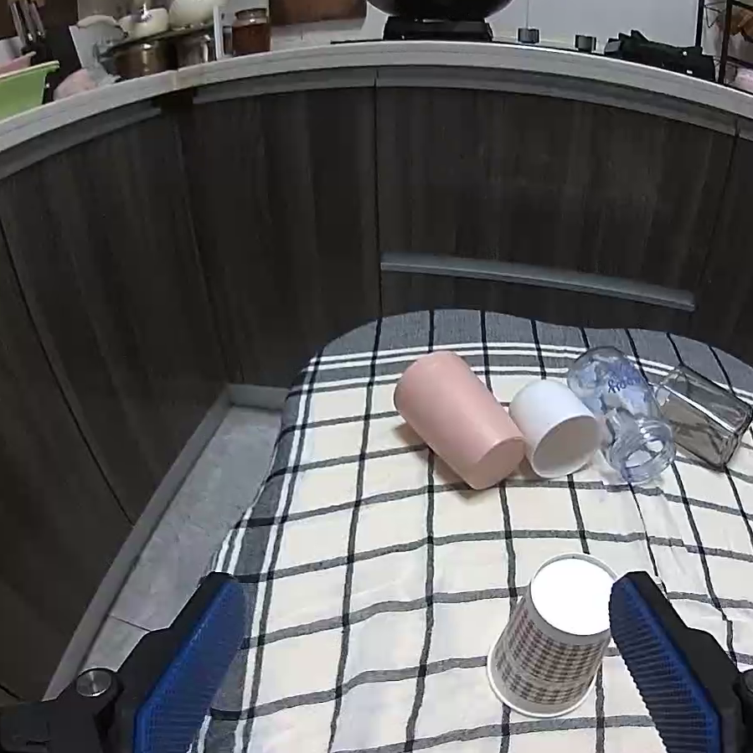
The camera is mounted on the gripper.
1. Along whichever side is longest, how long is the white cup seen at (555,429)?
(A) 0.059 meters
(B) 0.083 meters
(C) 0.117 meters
(B) 0.083 meters
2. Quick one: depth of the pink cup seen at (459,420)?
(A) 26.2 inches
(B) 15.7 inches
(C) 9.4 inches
(B) 15.7 inches
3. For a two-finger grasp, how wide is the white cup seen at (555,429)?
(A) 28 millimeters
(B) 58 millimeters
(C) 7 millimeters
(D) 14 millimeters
(B) 58 millimeters
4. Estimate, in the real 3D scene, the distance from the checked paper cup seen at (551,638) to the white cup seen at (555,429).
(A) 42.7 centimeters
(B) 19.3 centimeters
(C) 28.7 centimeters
(B) 19.3 centimeters
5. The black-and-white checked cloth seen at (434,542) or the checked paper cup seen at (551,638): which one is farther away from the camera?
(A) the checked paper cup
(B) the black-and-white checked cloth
(B) the black-and-white checked cloth
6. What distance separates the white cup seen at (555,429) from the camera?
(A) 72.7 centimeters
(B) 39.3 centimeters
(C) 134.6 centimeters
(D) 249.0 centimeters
(B) 39.3 centimeters
